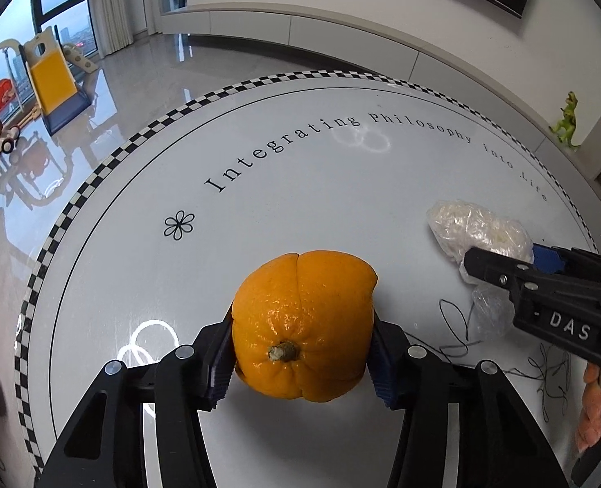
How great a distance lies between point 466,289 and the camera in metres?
0.152

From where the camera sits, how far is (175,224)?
156mm

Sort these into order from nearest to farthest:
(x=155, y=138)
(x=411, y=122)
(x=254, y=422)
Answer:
1. (x=254, y=422)
2. (x=155, y=138)
3. (x=411, y=122)

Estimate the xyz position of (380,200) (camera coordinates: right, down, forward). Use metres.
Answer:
(0.060, -0.033, 0.182)

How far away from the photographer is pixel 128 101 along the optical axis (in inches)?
38.09

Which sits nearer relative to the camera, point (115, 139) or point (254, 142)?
point (254, 142)

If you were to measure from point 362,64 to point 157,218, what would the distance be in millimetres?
1160

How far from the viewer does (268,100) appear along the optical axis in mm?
239

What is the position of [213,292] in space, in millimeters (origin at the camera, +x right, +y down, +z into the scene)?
(-50, 28, 137)

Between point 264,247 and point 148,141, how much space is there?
0.163 meters

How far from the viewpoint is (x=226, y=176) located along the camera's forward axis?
0.590 ft

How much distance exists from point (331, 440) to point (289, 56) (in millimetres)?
1778

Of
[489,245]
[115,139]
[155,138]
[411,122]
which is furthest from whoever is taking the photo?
[115,139]

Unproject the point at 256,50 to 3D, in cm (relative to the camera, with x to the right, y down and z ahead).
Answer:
(-30.4, -132.4, 134.3)

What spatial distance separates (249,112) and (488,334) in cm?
28.3

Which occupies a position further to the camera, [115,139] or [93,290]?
[115,139]

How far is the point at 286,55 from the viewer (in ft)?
4.300

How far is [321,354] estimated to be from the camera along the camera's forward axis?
0.071 metres

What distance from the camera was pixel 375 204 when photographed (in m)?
0.180

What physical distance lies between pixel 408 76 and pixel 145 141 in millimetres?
1077

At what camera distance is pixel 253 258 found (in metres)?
0.150

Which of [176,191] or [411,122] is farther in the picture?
[411,122]
